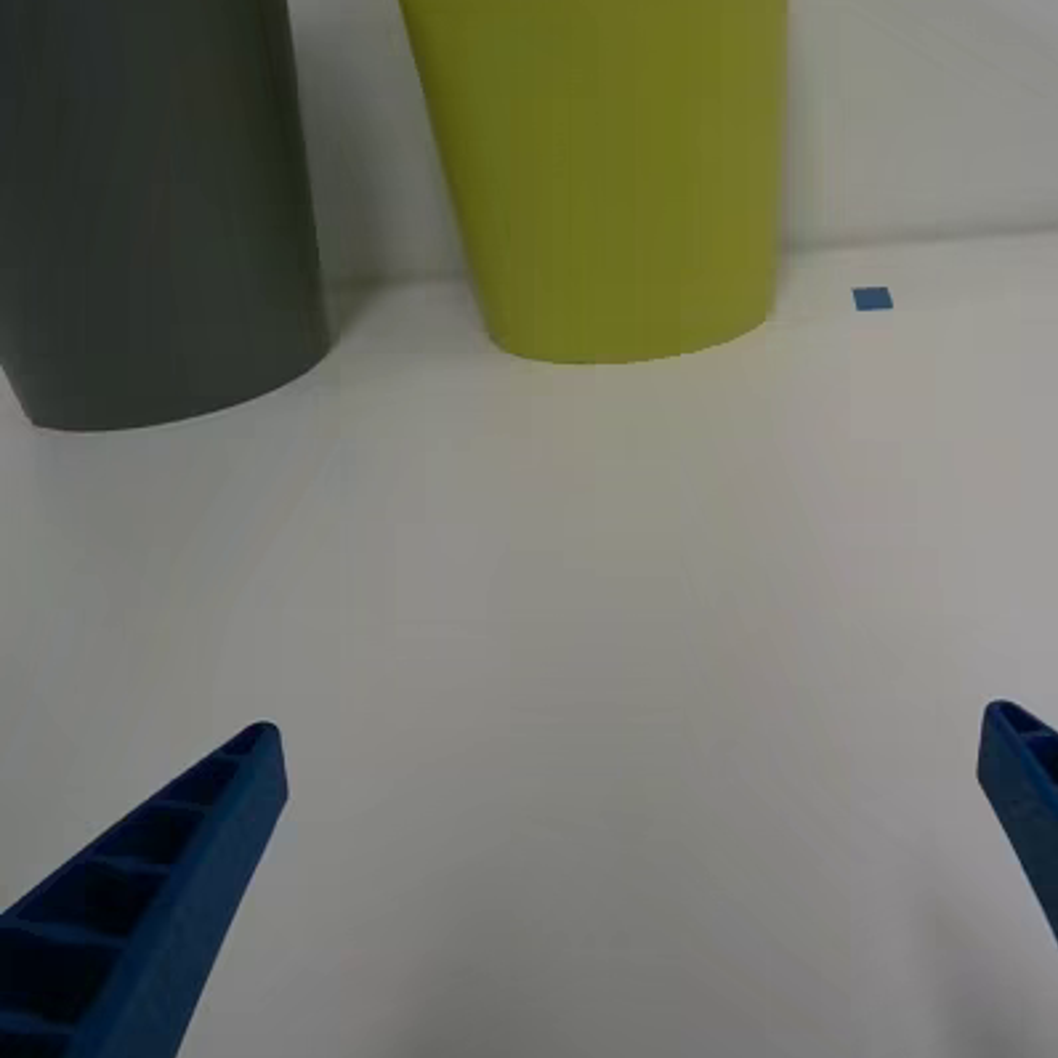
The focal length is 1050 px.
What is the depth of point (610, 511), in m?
0.371
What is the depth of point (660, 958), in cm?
20.3
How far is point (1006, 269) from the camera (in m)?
0.575
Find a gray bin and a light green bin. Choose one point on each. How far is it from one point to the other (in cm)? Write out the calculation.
Gray bin: at (144, 163), depth ≈ 44.6 cm
Light green bin: at (599, 91), depth ≈ 44.4 cm
Difference across the image ≈ 19.8 cm
Depth difference = 44.6 − 44.4 = 0.2 cm
Distance = √(difference across the image² + depth difference²) = √(19.8² + 0.2²) = 19.8 cm
